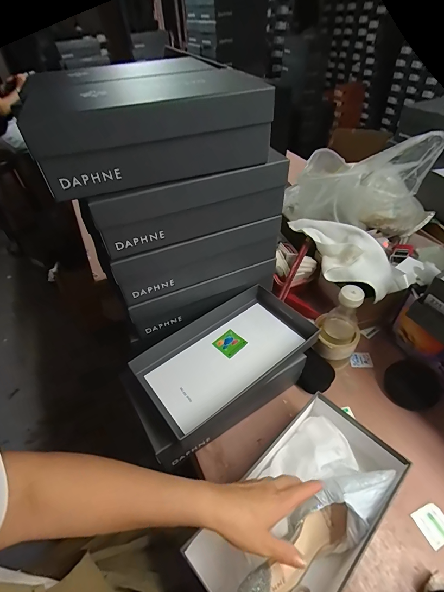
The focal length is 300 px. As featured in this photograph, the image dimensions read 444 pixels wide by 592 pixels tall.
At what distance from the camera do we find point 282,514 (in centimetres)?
35.3

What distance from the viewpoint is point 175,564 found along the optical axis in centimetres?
43.6

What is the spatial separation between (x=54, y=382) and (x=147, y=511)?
1.272 m

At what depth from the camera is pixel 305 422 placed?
1.738 ft

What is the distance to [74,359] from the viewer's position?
1496 millimetres

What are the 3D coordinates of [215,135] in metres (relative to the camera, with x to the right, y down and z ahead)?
(-0.008, -0.212, 0.400)

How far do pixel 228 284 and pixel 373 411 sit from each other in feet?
1.198

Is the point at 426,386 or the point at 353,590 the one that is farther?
the point at 426,386

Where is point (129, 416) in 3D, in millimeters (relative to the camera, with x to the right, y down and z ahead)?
(-453, 592, 1493)

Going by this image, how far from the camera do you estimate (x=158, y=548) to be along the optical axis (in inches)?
17.39

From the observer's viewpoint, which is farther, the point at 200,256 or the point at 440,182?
the point at 440,182

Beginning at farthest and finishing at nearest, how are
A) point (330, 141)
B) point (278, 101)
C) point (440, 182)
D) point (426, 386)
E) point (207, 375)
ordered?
point (330, 141) > point (278, 101) > point (440, 182) > point (426, 386) > point (207, 375)

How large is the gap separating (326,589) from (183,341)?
1.310 feet

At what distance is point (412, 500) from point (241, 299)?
0.431 m

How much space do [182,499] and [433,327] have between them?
517 mm

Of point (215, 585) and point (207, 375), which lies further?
point (207, 375)

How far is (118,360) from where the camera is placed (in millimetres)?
1412

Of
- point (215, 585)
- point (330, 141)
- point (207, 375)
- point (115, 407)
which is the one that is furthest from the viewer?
point (330, 141)

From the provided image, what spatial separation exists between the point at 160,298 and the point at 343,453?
39.0 cm

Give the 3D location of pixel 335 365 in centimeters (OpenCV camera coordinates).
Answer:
(23.4, 14.4, 62.6)

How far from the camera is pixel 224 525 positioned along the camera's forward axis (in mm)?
332

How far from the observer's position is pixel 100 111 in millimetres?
344

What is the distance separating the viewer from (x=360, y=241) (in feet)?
2.199
